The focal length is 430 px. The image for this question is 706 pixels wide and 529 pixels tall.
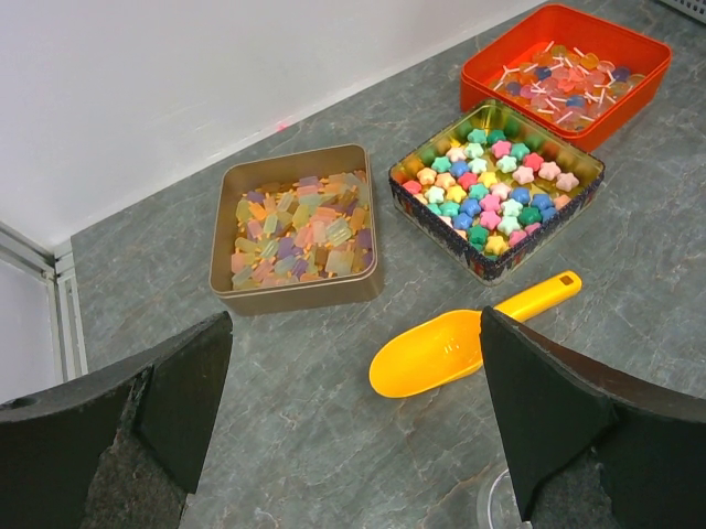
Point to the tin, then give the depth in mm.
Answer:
(298, 300), 471 mm

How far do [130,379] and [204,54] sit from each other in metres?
0.546

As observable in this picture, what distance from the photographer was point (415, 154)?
0.519 metres

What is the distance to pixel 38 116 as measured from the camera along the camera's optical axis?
499mm

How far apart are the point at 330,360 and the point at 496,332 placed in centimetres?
34.1

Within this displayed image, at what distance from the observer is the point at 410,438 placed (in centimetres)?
40.4

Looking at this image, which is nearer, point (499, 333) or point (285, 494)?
point (499, 333)

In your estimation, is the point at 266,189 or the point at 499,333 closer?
the point at 499,333

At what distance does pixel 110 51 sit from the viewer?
48.3 centimetres

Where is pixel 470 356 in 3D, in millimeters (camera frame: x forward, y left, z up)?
(410, -105, -86)

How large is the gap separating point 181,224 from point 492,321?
1.773 ft

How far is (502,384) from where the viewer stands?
12.6 cm

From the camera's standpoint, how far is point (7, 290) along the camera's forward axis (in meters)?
0.563

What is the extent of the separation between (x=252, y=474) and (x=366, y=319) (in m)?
0.191

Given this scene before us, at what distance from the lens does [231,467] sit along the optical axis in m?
0.422

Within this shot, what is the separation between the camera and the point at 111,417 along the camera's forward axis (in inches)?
3.07

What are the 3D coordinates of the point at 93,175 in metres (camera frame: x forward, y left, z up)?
(0.582, 0.362, 0.123)

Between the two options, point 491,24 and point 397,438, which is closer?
point 397,438
